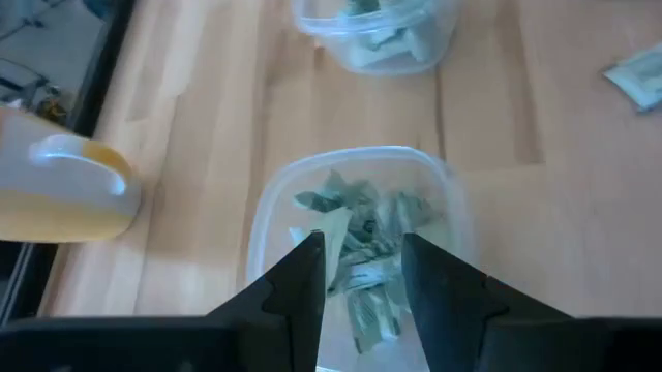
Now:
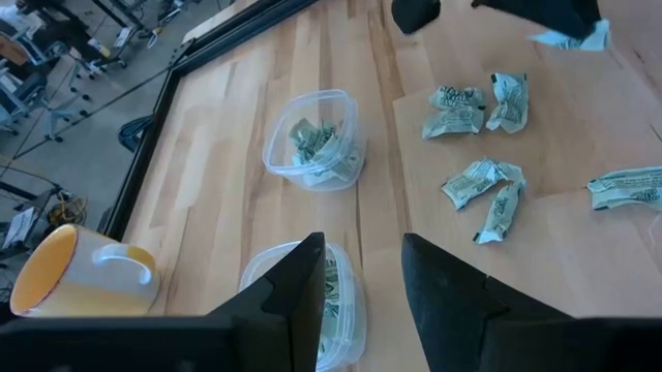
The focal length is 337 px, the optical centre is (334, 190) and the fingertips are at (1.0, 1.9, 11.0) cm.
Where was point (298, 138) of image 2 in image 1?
out of view
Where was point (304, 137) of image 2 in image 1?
out of view
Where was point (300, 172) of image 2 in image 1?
[346, 35]
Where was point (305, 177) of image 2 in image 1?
[353, 50]
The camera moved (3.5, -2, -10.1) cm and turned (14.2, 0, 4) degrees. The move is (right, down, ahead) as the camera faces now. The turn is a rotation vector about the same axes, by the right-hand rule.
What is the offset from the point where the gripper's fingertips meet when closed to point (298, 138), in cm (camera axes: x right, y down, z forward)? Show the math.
In image 1: out of view, so can't triangulate
Estimated depth ≈ 31.5 cm
Right of the camera = (x - centre x) * depth / focal length = (298 - 334) * 31.5 / 337 = -3.4 cm
Down from the camera = (y - centre y) * depth / focal length = (138 - 190) * 31.5 / 337 = -4.9 cm
From the fingertips = (right, down, depth) - fingertips = (-3.4, -4.9, 31.5) - (1.0, 1.9, 11.0) = (-4.4, -6.8, 20.5) cm
Between the fingers? no
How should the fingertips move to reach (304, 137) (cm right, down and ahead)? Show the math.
In image 1: out of view, so can't triangulate
Estimated depth ≈ 31.1 cm
Right of the camera = (x - centre x) * depth / focal length = (304 - 334) * 31.1 / 337 = -2.8 cm
Down from the camera = (y - centre y) * depth / focal length = (137 - 190) * 31.1 / 337 = -4.9 cm
From the fingertips = (right, down, depth) - fingertips = (-2.8, -4.9, 31.1) - (1.0, 1.9, 11.0) = (-3.8, -6.8, 20.1) cm
Between the fingers? no
